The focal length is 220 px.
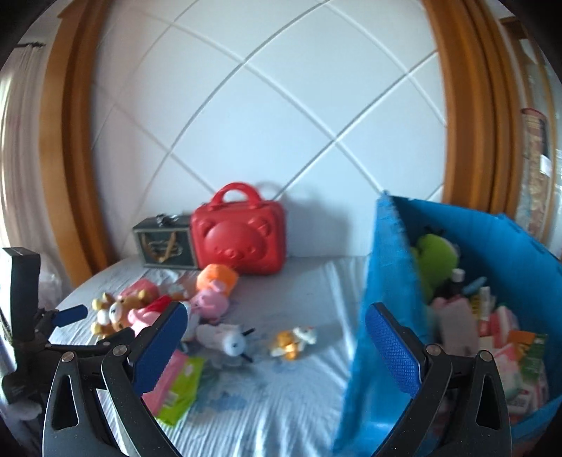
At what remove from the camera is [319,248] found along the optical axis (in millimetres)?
804

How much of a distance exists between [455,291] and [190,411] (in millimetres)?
559

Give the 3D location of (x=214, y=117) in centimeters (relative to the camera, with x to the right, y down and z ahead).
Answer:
(-21.3, -42.1, 63.7)

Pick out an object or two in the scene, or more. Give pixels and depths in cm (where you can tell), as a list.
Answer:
- green plush [435,257]: 41.2 cm
- blue bin [382,281]

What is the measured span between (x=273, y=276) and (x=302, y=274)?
9.9 centimetres

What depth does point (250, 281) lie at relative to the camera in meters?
0.689

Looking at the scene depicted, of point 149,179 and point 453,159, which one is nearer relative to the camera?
point 453,159

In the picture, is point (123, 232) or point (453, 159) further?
point (123, 232)

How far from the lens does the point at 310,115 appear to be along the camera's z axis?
617 mm

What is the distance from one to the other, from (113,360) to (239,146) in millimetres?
722

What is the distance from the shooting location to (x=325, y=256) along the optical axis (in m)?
0.815

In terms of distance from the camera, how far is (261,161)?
0.693 m

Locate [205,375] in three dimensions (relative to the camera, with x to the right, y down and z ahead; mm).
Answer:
(-148, 282, 371)

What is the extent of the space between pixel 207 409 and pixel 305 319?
1.061 feet

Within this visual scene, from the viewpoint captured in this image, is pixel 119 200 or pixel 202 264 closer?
pixel 202 264

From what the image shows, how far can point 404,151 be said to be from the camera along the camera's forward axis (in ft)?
2.062

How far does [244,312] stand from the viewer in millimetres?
555

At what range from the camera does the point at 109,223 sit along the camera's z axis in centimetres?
83.2
